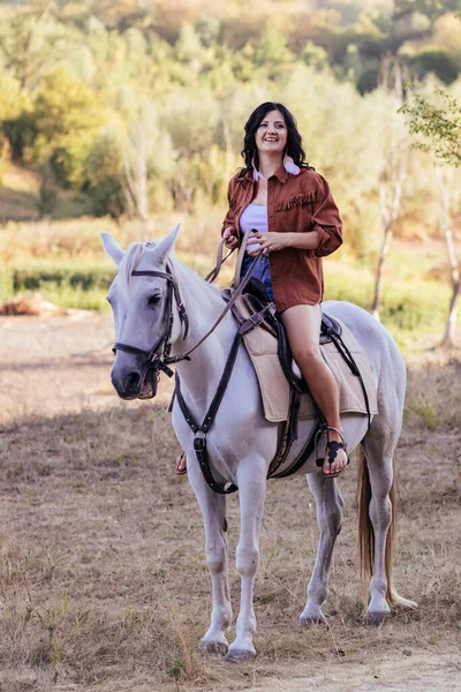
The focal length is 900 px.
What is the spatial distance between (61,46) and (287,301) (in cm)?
7247

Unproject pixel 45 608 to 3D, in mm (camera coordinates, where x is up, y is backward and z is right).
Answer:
(-1577, -5418, -1112)

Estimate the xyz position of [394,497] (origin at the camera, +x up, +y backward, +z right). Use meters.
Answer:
(-0.97, -5.76, 1.05)

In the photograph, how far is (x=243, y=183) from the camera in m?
4.93

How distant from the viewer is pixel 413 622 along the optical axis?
5293 mm

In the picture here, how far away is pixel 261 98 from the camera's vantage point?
3362 centimetres

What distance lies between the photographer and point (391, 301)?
1204 inches

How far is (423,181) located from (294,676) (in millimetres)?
35604

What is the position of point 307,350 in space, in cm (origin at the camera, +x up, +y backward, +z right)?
(-2, -467, 40)

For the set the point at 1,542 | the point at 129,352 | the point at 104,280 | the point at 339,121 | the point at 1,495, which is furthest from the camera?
the point at 339,121

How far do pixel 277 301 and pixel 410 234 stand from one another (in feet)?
131

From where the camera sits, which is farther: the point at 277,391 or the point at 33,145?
the point at 33,145

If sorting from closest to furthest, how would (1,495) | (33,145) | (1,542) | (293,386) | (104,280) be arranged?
(293,386) < (1,542) < (1,495) < (104,280) < (33,145)

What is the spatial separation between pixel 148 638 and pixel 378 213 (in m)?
33.3

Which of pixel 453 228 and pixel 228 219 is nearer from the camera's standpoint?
pixel 228 219

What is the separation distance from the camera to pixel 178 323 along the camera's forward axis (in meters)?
4.25

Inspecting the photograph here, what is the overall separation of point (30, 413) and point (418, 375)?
17.0ft

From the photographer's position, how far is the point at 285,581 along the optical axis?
6.09 meters

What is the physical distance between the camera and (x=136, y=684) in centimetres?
424

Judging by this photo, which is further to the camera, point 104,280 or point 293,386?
point 104,280

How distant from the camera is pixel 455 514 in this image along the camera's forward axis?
7805mm

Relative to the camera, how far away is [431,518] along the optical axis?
7.75 meters

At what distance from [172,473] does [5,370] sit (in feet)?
30.9
